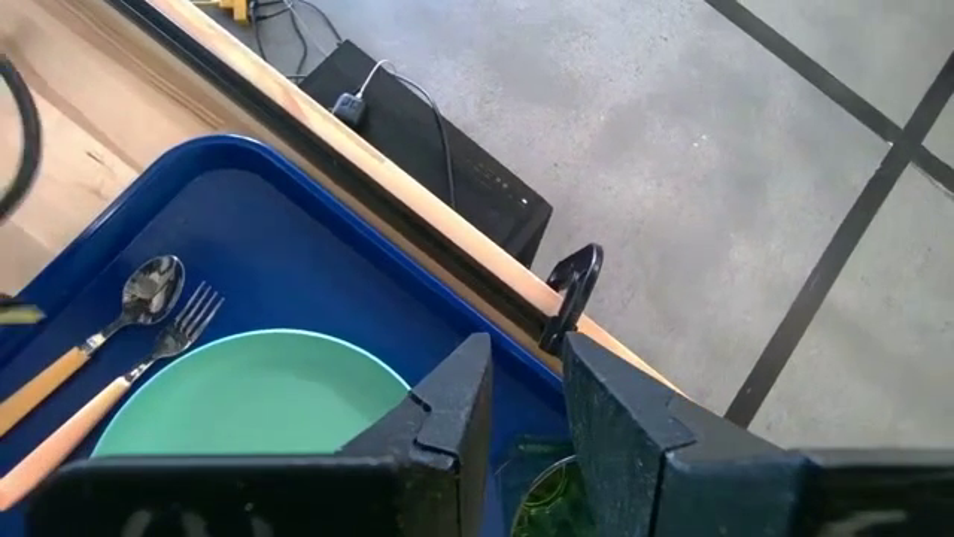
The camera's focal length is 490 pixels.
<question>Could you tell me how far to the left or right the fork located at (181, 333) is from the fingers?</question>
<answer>Left 25.0cm</answer>
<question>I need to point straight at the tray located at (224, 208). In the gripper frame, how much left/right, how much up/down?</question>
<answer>Left 22.8cm, then down 3.6cm</answer>
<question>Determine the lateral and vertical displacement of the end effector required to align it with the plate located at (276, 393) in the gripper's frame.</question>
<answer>Left 17.4cm, then down 16.6cm</answer>
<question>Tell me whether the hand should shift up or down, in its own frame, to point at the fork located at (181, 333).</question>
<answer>Down</answer>
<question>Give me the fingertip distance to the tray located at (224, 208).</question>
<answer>37.4cm</answer>
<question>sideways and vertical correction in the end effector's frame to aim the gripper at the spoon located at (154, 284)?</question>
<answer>Left 26.7cm, then down 8.5cm</answer>
